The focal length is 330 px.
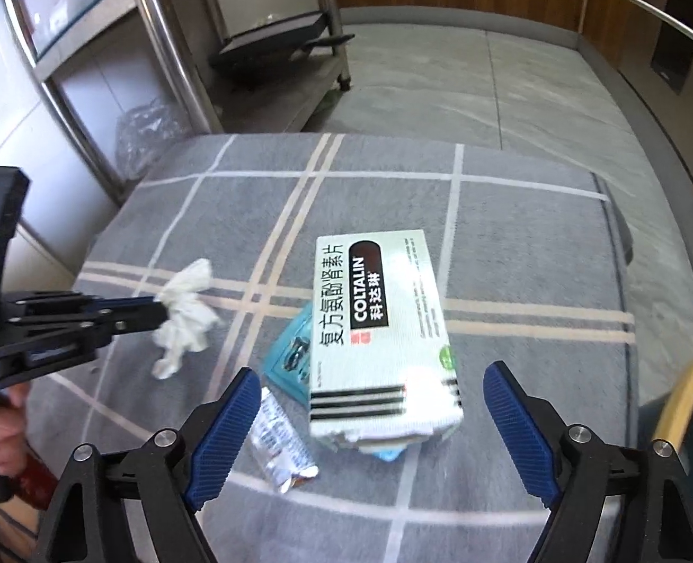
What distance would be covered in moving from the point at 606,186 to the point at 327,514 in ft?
1.12

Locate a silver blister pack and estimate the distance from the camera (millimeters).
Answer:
(281, 437), 160 millimeters

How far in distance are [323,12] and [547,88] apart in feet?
2.22

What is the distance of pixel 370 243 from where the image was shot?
0.20m

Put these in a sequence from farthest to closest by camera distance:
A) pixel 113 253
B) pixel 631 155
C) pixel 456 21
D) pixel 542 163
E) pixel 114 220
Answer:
1. pixel 456 21
2. pixel 631 155
3. pixel 114 220
4. pixel 113 253
5. pixel 542 163

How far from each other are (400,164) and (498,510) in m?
0.27

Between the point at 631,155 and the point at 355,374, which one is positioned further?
the point at 631,155

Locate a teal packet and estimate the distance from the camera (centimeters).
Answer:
(289, 353), 19.1 centimeters

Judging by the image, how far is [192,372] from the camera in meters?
0.20

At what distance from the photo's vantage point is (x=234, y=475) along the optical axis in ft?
0.53

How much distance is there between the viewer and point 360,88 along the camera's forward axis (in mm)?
797

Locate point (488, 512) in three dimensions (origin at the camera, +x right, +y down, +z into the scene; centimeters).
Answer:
(7.2, 12.2, 12.7)

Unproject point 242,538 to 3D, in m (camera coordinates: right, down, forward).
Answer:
(-0.064, 0.148, 0.139)

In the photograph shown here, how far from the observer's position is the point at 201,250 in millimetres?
257

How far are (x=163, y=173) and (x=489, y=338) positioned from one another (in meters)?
0.38

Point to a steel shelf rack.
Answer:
[161,40]

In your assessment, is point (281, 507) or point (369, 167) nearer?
point (281, 507)

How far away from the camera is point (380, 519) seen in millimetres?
137

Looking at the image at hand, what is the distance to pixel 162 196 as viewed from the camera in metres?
0.31

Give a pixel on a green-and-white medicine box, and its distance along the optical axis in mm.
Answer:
[381, 337], 161 mm

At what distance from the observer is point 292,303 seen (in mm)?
217
